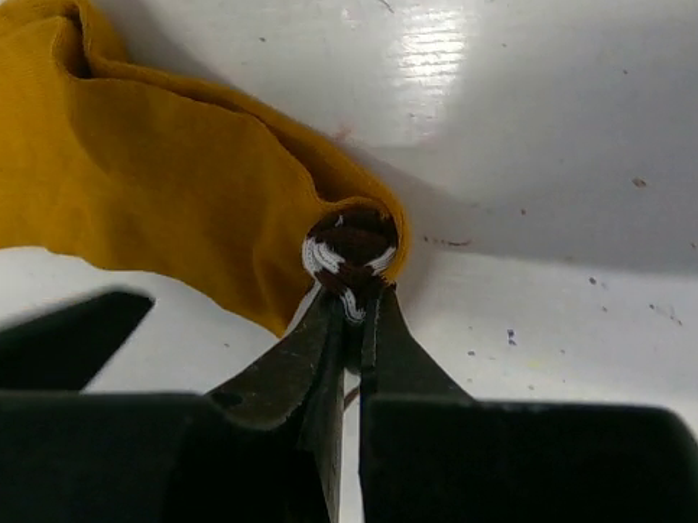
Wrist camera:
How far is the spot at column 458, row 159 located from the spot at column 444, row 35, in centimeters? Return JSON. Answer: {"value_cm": 3}
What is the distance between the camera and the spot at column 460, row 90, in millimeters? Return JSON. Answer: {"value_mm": 127}
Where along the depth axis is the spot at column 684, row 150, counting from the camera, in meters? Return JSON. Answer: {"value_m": 0.12}
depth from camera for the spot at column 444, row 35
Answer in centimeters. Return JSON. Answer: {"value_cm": 12}
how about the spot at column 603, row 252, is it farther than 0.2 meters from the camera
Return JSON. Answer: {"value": false}
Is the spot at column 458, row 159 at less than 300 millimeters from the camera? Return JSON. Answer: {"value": true}
